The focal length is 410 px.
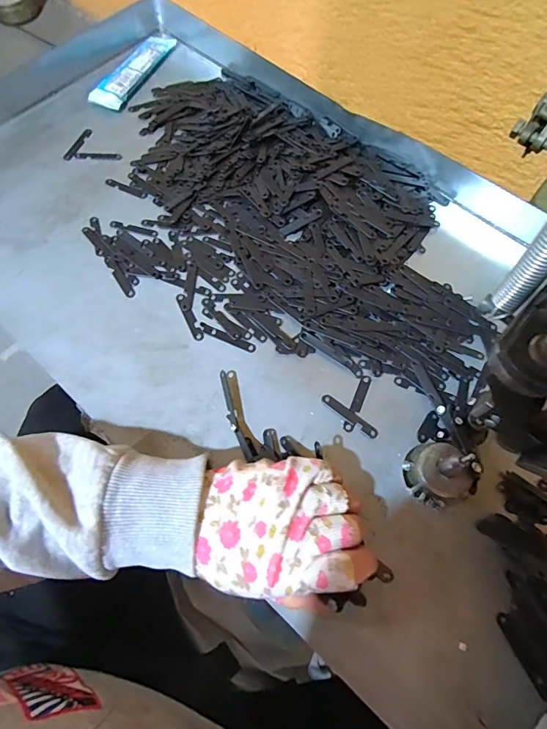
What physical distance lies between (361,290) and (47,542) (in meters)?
0.30

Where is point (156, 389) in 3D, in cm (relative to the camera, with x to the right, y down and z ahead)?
(-9.8, 2.1, 34.6)

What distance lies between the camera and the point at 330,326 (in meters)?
0.36

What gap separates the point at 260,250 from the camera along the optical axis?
39.4 centimetres

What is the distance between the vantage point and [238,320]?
37.0cm

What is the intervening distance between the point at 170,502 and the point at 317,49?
1.44m

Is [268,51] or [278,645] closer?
[278,645]

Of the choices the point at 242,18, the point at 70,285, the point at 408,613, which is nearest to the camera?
the point at 408,613

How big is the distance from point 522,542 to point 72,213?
1.641 feet

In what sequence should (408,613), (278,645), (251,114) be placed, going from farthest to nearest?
(278,645) → (251,114) → (408,613)

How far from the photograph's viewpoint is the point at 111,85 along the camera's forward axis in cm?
48.6

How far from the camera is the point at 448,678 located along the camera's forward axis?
26.7 centimetres

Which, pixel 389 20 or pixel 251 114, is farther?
pixel 389 20

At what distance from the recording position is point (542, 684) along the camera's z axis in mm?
263

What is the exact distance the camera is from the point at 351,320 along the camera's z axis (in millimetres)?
361

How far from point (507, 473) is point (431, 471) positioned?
0.220 feet

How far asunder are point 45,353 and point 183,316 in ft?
0.40

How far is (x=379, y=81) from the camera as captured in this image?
1.21 metres

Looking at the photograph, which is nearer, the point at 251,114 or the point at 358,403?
the point at 358,403

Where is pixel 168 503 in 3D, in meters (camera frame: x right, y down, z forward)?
(-0.064, 0.085, 0.252)

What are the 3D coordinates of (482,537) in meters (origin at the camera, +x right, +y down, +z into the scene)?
(0.152, 0.126, 0.300)

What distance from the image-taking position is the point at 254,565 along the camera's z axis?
23.7 centimetres

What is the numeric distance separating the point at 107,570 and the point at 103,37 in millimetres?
612
